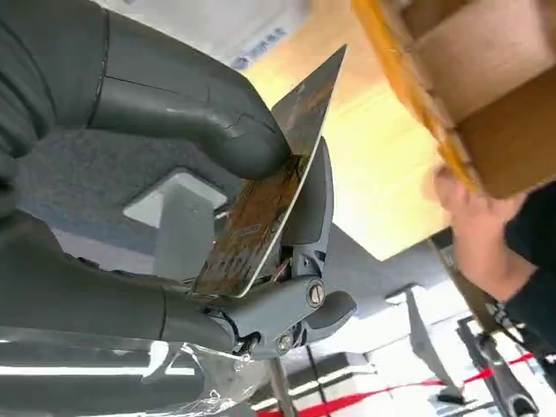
Q: i need the depth for the spot at pixel column 221, row 183
I need it in cm. Digits only.
A: 151
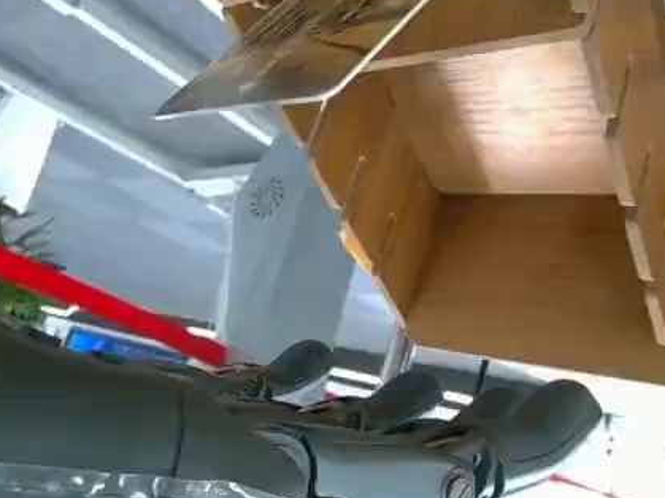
Q: i need the depth for the spot at pixel column 554, row 189
I need it in cm. Digits only.
A: 24
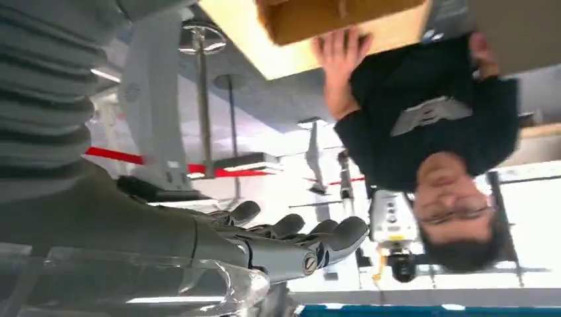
Q: i need the depth for the spot at pixel column 285, row 41
I need it in cm. Digits only.
A: 38
